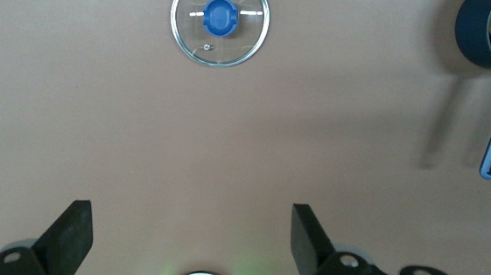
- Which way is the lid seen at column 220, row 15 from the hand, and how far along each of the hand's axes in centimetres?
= 2.0 to the right, then 15.7 up, then 39.8 forward
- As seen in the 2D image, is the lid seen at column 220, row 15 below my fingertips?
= no
